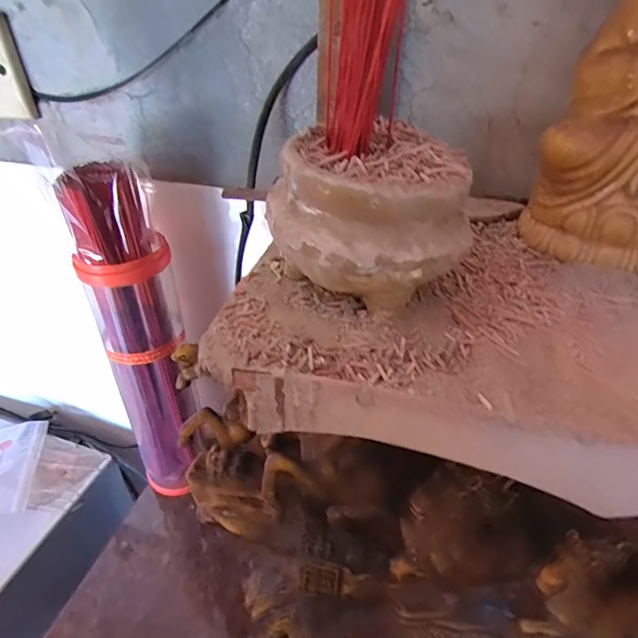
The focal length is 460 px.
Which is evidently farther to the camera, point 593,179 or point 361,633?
point 361,633

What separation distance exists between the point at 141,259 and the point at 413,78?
26.1 cm

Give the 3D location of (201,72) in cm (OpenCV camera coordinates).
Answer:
(-9.7, -20.3, 38.1)

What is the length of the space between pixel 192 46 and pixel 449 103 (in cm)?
20.6

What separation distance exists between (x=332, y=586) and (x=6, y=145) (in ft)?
1.62

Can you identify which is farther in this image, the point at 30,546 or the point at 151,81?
the point at 30,546

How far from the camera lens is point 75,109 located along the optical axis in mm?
433

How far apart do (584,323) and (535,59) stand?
0.19m

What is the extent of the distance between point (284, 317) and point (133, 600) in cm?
43.4

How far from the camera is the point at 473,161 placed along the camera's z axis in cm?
35.8

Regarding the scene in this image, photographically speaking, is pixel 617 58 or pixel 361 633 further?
pixel 361 633

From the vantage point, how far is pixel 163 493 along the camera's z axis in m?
0.58

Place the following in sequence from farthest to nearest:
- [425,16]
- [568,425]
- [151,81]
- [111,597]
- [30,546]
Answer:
1. [30,546]
2. [111,597]
3. [151,81]
4. [425,16]
5. [568,425]

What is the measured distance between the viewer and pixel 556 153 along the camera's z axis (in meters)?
0.26

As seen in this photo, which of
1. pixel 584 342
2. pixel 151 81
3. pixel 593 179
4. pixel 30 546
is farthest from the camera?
pixel 30 546

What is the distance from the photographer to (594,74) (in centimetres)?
25.5

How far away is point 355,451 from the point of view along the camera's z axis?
0.30 metres

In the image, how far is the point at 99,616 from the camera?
1.558 feet

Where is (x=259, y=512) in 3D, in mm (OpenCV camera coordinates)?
(-51, 166, 397)

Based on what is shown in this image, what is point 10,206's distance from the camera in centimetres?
60.0

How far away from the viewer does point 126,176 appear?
0.36 metres

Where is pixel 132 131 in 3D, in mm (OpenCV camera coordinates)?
(-179, -180, 443)

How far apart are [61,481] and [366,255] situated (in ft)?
2.05
